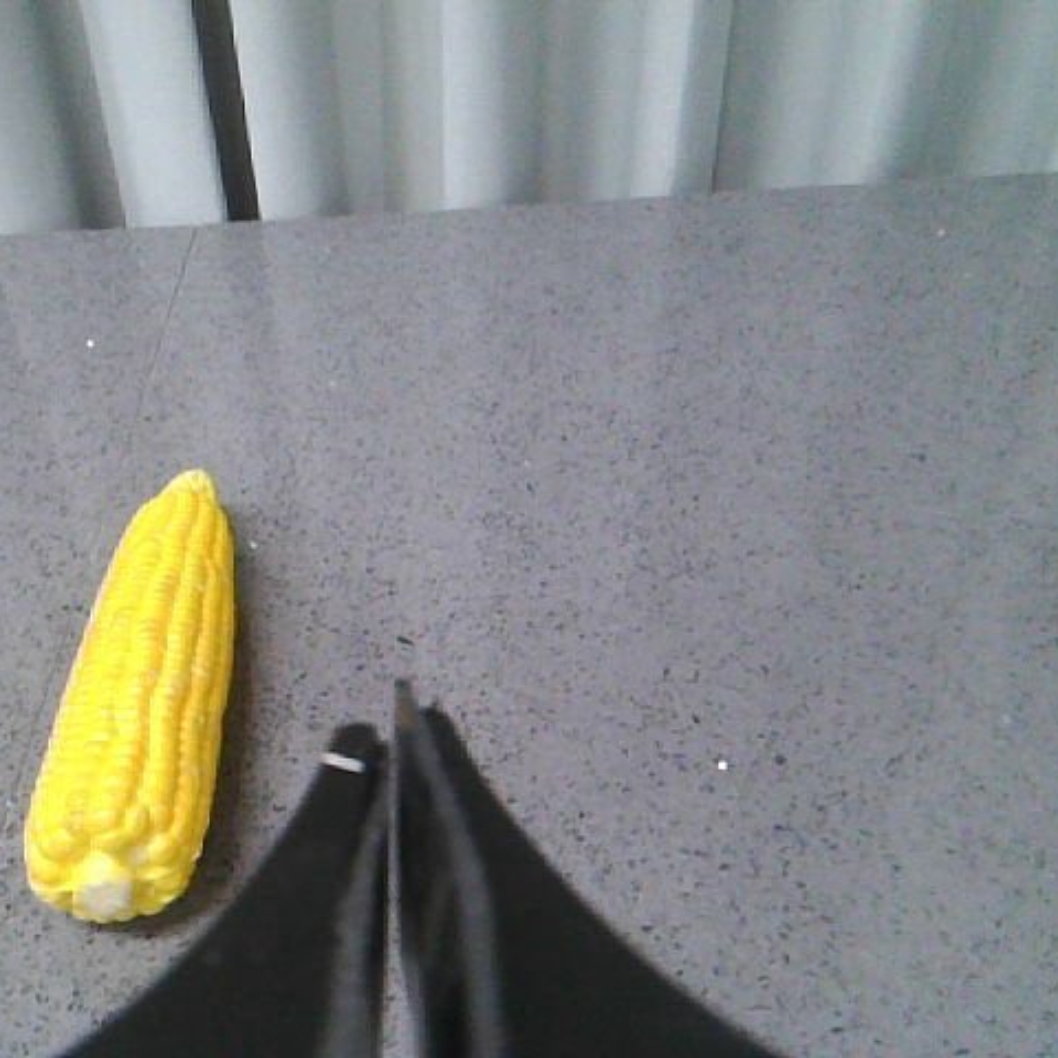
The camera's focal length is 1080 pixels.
object width the corn ... 46 millimetres
